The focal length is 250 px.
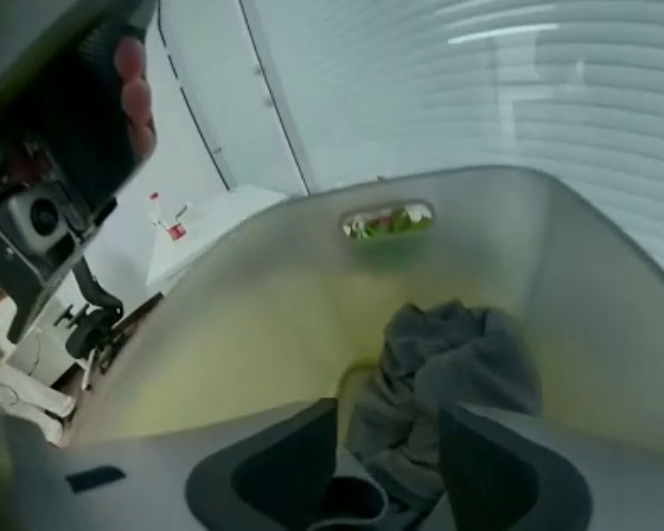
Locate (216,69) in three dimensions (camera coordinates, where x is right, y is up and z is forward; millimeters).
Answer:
(-530, 835, 942)

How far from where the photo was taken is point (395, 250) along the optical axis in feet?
0.758

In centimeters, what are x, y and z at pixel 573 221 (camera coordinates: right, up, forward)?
(14.8, 2.9, 11.4)

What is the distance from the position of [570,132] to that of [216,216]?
1.246 m

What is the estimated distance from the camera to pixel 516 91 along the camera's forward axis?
0.221 m

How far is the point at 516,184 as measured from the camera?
0.156 meters

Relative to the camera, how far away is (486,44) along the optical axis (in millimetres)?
215

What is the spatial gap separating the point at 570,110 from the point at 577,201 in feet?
0.607

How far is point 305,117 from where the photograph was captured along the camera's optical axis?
2.114 feet

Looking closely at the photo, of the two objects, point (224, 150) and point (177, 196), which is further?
point (177, 196)

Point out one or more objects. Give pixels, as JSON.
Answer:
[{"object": "grey laundry", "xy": [440, 364]}]

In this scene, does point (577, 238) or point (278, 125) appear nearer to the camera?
point (577, 238)

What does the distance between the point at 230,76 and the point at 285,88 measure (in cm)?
42.9

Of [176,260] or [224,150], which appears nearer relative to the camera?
[176,260]

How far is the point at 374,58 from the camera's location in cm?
36.2

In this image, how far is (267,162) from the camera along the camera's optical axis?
1.018 metres

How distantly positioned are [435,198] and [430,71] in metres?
0.256

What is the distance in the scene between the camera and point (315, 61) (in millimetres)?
481
